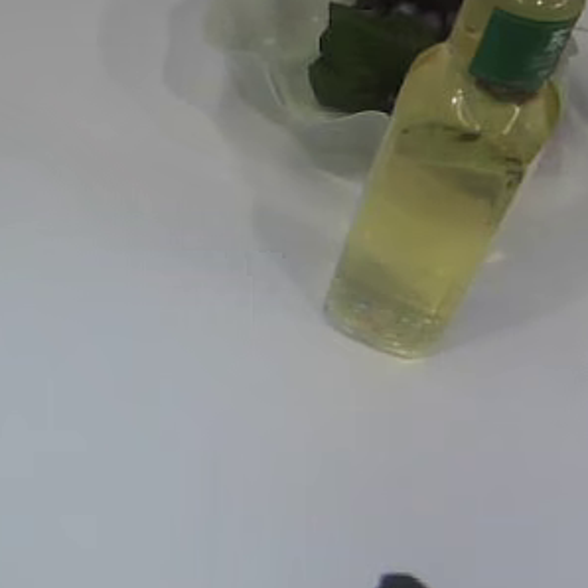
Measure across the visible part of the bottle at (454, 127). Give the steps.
Real size ≈ 5.5 cm
Opposite edges: (400, 101), (527, 164)
Apparent size = sqrt((527 - 400)^2 + (164 - 101)^2) = 142 px
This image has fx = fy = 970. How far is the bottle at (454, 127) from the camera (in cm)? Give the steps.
Depth = focal length * real size / apparent size = 970 * 5.5 / 142 = 37.6 cm
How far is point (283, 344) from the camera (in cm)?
47.0
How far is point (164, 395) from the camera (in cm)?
44.5
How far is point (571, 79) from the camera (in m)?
0.629
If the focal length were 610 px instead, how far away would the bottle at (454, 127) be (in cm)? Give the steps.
Depth = focal length * real size / apparent size = 610 * 5.5 / 142 = 23.6 cm
